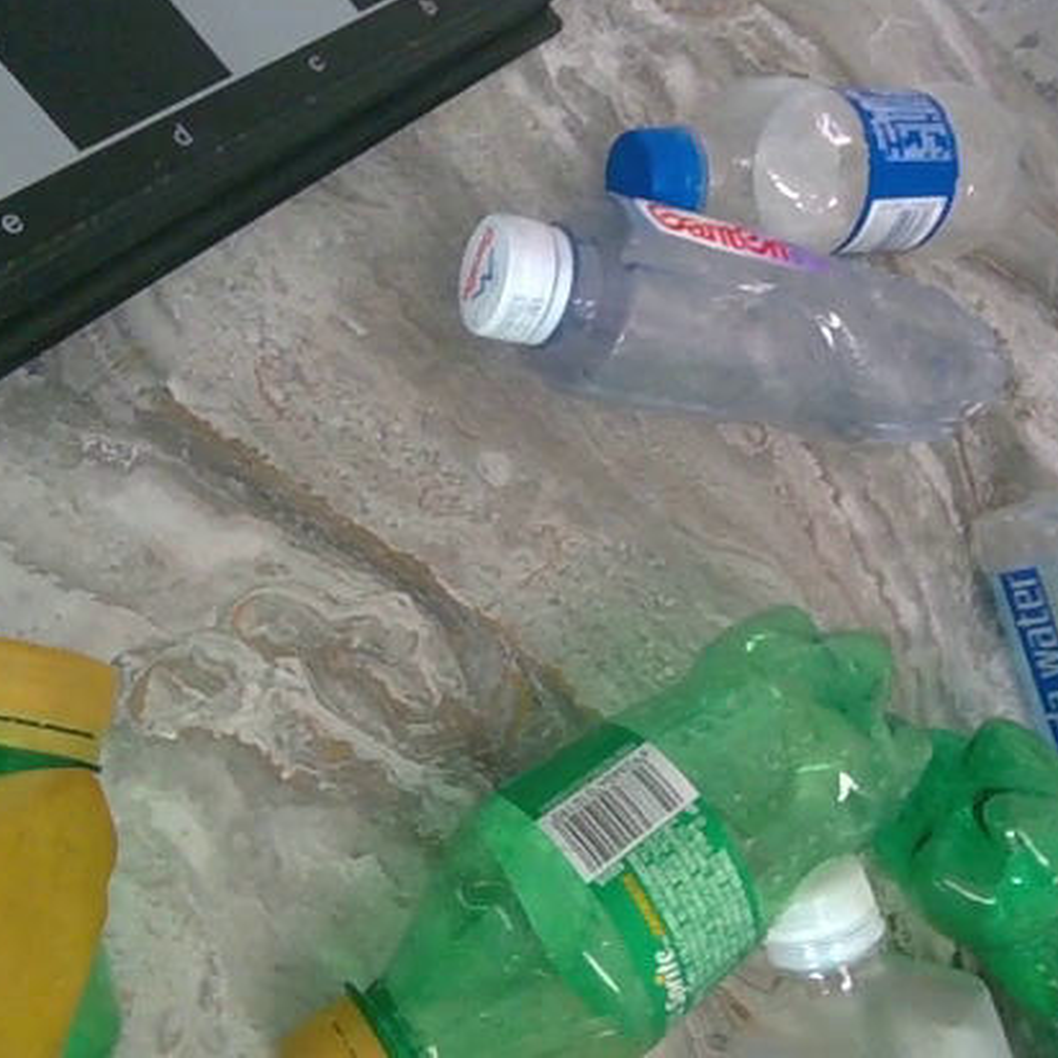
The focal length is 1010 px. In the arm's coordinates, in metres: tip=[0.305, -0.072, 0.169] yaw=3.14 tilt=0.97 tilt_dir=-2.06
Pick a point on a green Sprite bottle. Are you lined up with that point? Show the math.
Green Sprite bottle: pixel (997, 846)
Going straight down, the gripper lands at: (202, 827)
Offset right in the image ≈ 0.193 m
Offset up in the image ≈ -0.005 m
Image right, in the arm's axes = (cos(yaw), sin(yaw)) = (cos(3.14), sin(3.14)) = (-1.000, 0.002)
Image up, in the arm's axes = (-sin(yaw), cos(yaw)) = (-0.002, -1.000)
Move = offset right × image right + offset up × image up = 0.193 × (-1.000, 0.002) + (-0.005) × (-0.002, -1.000) = (-0.193, 0.005) m
Goal = tip + move = (0.305, -0.072) + (-0.193, 0.005) = (0.112, -0.067) m
Distance to move = √((-0.193)² + 0.005²) = 0.193 m
Lined up (within 0.02 m)? 0.193 ≥ 0.02, so no
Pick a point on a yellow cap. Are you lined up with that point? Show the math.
Yellow cap: pixel (3, 692)
Going straight down, the gripper lands at: (202, 827)
Offset right in the image ≈ -0.045 m
Offset up in the image ≈ 0.021 m
Image right, in the arm's axes = (cos(yaw), sin(yaw)) = (cos(3.14), sin(3.14)) = (-1.000, 0.002)
Image up, in the arm's axes = (-sin(yaw), cos(yaw)) = (-0.002, -1.000)
Move = offset right × image right + offset up × image up = -0.045 × (-1.000, 0.002) + 0.021 × (-0.002, -1.000) = (0.045, -0.021) m
Goal = tip + move = (0.305, -0.072) + (0.045, -0.021) = (0.350, -0.093) m
Distance to move = √(0.045² + (-0.021)²) = 0.050 m
Lined up (within 0.02 m)? 0.050 ≥ 0.02, so no
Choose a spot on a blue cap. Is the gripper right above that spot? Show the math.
Blue cap: pixel (661, 165)
Going straight down, the gripper lands at: (202, 827)
Offset right in the image ≈ 0.095 m
Offset up in the image ≈ 0.180 m
Image right, in the arm's axes = (cos(yaw), sin(yaw)) = (cos(3.14), sin(3.14)) = (-1.000, 0.002)
Image up, in the arm's axes = (-sin(yaw), cos(yaw)) = (-0.002, -1.000)
Move = offset right × image right + offset up × image up = 0.095 × (-1.000, 0.002) + 0.180 × (-0.002, -1.000) = (-0.095, -0.180) m
Goal = tip + move = (0.305, -0.072) + (-0.095, -0.180) = (0.210, -0.252) m
Distance to move = √((-0.095)² + (-0.180)²) = 0.204 m
Lined up (within 0.02 m)? 0.204 ≥ 0.02, so no
